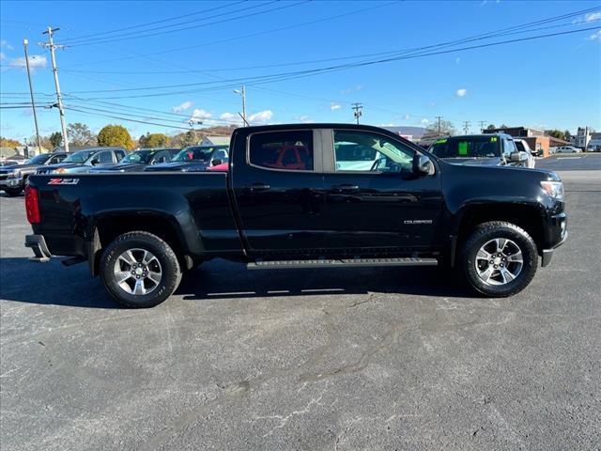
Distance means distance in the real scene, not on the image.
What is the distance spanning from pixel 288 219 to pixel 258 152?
2.60 ft

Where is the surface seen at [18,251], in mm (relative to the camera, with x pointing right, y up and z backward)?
(-5137, -470, -7559)

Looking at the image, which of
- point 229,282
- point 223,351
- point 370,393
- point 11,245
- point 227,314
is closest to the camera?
point 370,393

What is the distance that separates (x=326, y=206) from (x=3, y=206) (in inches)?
576

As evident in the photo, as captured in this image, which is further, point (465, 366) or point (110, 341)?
point (110, 341)

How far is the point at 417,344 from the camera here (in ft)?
11.7

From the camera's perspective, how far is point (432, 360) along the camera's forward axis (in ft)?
10.8

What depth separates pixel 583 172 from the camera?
75.9 feet

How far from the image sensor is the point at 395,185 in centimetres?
437

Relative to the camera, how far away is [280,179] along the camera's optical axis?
14.4 ft

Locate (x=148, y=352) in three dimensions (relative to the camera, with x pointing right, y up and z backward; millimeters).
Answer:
(-1314, -1103, -3598)

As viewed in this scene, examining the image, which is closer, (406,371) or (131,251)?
(406,371)

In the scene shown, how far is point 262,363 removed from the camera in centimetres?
335

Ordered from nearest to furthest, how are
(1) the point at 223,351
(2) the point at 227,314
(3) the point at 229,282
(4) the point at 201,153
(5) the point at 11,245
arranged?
1. (1) the point at 223,351
2. (2) the point at 227,314
3. (3) the point at 229,282
4. (5) the point at 11,245
5. (4) the point at 201,153

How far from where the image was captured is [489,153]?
1052 cm

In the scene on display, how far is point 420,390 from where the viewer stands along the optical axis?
9.53ft

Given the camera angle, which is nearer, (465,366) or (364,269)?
(465,366)

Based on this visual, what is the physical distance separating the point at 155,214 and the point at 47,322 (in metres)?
1.57

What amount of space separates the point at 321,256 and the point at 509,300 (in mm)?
2072

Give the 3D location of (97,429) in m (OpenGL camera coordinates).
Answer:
(-1.29, -1.29, -2.63)

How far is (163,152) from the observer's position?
691 inches

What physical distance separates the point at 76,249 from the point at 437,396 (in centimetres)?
388

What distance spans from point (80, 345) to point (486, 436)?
133 inches
